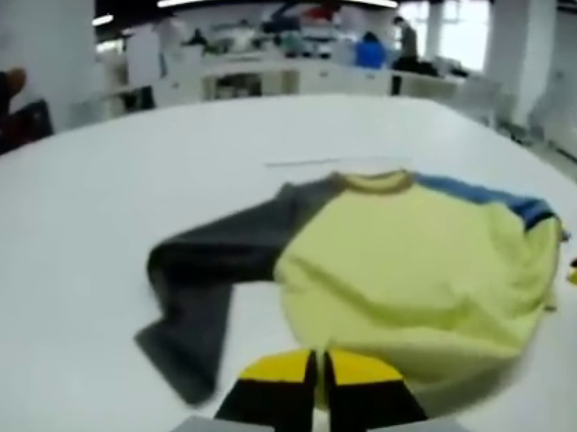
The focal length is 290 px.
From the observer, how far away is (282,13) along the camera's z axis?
4.885m

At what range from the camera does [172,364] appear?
0.186 m

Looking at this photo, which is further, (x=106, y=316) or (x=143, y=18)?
(x=143, y=18)

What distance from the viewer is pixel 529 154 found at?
0.598 meters

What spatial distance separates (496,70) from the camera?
316.4 centimetres

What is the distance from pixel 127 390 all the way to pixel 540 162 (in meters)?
0.925

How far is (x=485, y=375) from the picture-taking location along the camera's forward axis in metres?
0.162

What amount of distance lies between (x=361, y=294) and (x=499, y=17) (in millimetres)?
5048

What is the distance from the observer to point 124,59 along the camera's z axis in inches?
74.52

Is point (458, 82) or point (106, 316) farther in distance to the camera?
point (458, 82)

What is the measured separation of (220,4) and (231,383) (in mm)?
6478

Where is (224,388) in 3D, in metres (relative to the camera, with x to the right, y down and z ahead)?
(-0.048, 0.122, 0.178)

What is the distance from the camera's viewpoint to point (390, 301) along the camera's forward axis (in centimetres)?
22.5

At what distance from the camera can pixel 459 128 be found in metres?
0.728

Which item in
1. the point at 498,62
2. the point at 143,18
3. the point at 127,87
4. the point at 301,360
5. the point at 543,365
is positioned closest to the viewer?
the point at 301,360

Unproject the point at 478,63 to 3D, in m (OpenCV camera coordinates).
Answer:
(3.093, -2.614, 3.621)

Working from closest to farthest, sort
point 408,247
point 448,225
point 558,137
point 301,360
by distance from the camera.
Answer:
1. point 301,360
2. point 408,247
3. point 448,225
4. point 558,137

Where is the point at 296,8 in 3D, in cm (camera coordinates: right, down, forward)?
(4.8, -422.0, 485.3)

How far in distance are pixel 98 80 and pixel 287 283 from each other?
2.496 meters

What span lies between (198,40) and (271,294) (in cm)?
614.4

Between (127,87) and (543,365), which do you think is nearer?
(543,365)

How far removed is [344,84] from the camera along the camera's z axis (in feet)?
7.273

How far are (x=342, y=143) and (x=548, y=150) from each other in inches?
170.12
